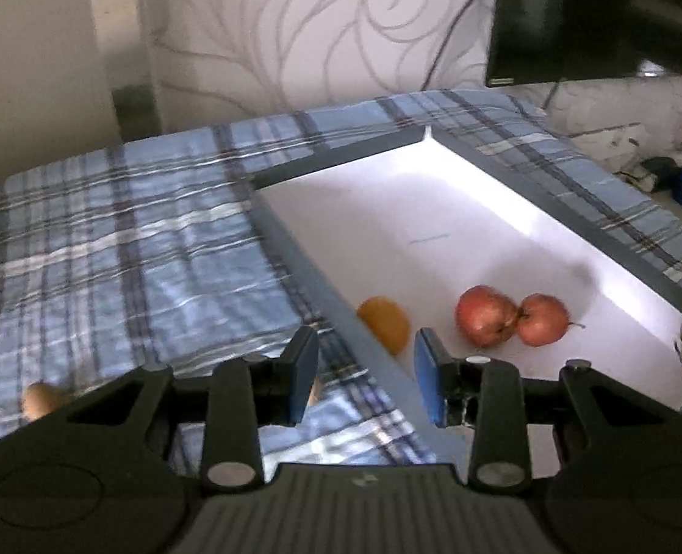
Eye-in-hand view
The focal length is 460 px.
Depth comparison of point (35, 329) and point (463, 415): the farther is point (35, 329).
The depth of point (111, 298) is 29.1 centimetres.
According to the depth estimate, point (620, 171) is 101.2 centimetres from the camera.
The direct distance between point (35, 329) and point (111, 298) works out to 6.5 centimetres.
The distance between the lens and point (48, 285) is 30.0 centimetres.
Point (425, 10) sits 56.8 centimetres from the camera.
